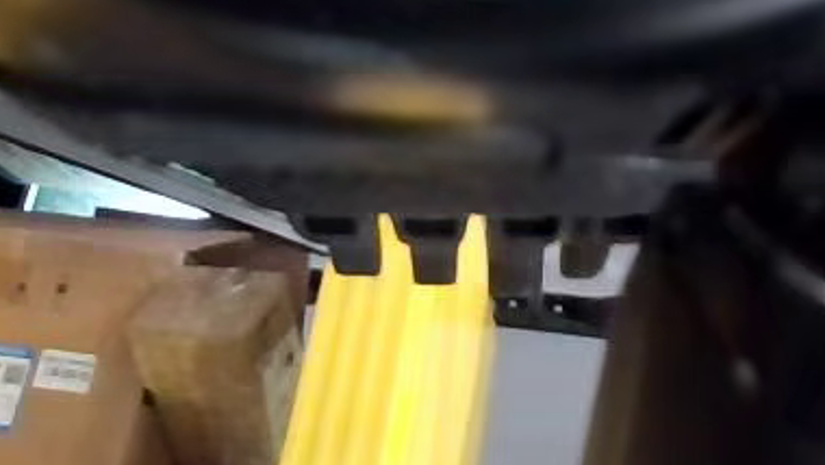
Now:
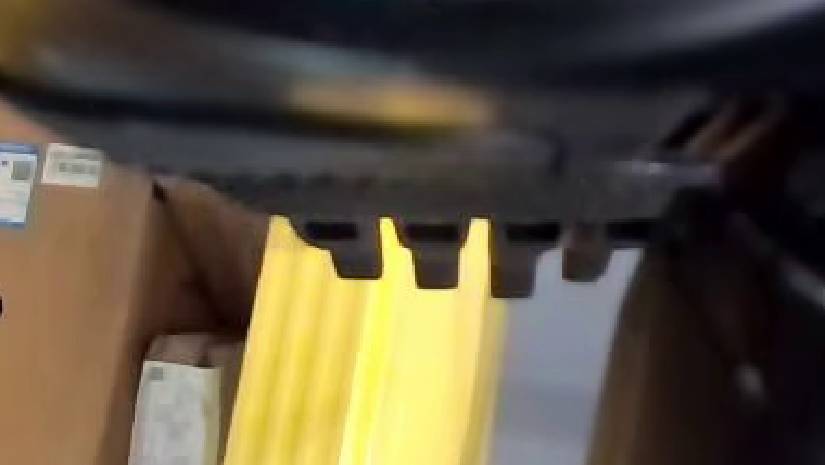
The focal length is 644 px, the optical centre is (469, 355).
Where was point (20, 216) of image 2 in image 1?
[7, 419]
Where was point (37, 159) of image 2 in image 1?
[31, 363]
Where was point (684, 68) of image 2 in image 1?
on the gripper
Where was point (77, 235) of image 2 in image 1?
[63, 442]
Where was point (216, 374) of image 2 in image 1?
out of view
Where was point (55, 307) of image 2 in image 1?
out of view
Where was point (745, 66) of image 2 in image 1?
on the gripper
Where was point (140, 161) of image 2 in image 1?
on the gripper
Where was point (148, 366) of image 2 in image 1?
out of view
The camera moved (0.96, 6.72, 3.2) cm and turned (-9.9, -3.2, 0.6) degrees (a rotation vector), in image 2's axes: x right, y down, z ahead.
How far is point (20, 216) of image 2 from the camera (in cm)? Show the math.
In image 1: (7, 419)
Lens distortion: small
Without the rotation = (7, 419) rotated by (9.9, 3.2, -0.6) degrees = (61, 312)
Parallax in y = 312 - 216 = 96 px
Pixels from centre = 312 - 355 = -43 px
Depth = (focal length × move down - pixels from centre × move ahead) / parallax = (644 × 6.72 - (-43) × 3.2) / 96 = (4327.68 - (-137.6)) / 96 = 4465.28 / 96 = 46.5 cm
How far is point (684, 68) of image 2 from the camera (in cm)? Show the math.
In image 1: it moves with the camera, so can't triangulate
Depth ≈ 4.6 cm
